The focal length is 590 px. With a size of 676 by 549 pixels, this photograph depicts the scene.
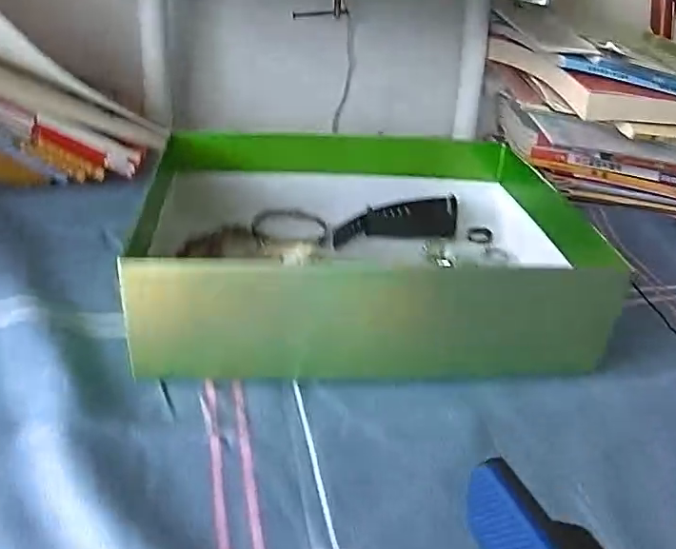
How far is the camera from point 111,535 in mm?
209

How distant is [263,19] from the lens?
2.000 feet

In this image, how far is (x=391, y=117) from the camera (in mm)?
706

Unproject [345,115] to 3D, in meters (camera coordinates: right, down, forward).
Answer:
(0.013, -0.192, 0.694)

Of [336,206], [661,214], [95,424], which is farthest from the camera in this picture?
[661,214]

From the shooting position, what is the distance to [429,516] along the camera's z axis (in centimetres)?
24.1

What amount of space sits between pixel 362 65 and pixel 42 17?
372 mm

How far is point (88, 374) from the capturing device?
0.288 meters

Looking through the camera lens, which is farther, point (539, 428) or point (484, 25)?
point (484, 25)

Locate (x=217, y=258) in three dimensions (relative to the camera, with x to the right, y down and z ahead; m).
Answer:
(-0.083, -0.011, 0.398)

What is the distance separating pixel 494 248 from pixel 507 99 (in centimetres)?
19.4

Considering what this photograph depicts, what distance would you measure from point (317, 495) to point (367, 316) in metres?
0.091

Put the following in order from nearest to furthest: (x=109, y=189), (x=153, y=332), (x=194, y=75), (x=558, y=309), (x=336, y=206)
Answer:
(x=153, y=332), (x=558, y=309), (x=336, y=206), (x=109, y=189), (x=194, y=75)

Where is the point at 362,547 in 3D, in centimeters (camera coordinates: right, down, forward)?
(1.4, 11.2, 22.4)

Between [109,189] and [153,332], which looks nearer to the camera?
[153,332]

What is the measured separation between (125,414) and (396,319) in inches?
5.65

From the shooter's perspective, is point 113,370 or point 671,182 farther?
point 671,182

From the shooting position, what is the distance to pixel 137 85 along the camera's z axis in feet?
1.993

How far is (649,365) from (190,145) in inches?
14.47

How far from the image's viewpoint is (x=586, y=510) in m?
0.247

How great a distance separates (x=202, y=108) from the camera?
64.6cm

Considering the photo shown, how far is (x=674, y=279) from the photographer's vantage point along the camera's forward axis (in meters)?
0.450

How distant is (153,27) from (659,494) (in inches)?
22.16
